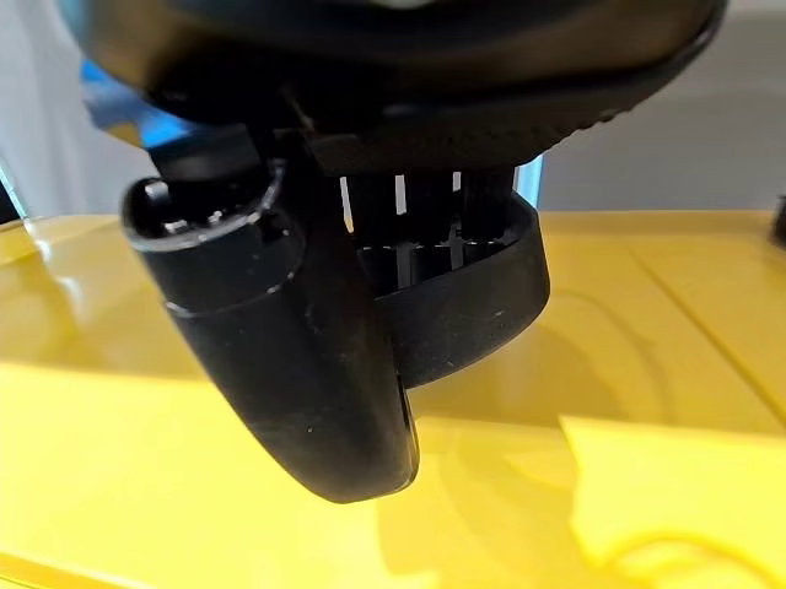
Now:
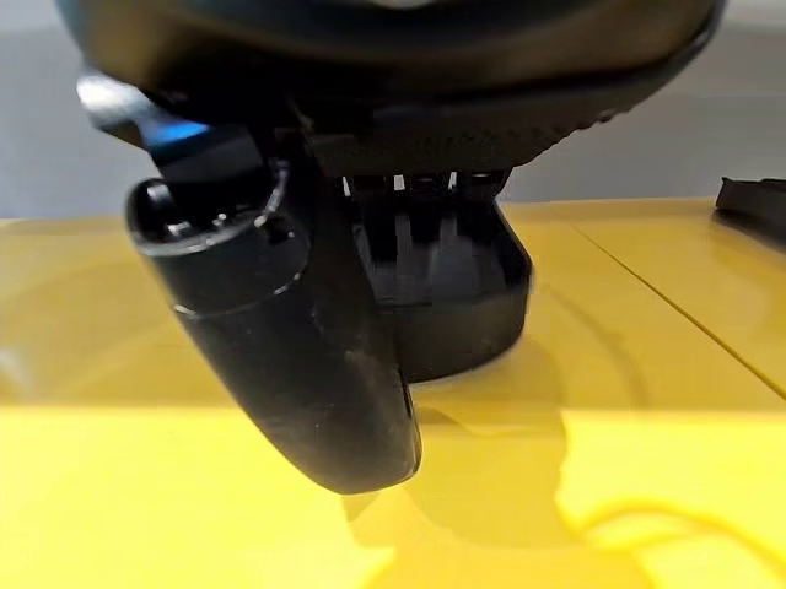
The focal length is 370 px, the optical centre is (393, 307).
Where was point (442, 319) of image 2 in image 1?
moved
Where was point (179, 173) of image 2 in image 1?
on the gripper
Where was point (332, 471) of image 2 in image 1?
on the gripper
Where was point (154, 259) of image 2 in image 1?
on the gripper
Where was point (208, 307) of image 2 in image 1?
on the gripper
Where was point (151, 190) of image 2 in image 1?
on the gripper
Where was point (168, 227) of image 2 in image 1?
on the gripper
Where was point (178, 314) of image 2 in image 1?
on the gripper
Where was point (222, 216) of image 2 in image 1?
on the gripper
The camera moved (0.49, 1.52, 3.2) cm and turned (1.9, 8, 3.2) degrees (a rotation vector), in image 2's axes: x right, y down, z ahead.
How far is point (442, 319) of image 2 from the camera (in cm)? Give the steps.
Same point in image 1: it moved, so can't triangulate
Estimated depth ≈ 12.3 cm
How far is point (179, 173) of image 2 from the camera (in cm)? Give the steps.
Same point in image 1: it moves with the camera, so can't triangulate
Estimated depth ≈ 5.0 cm
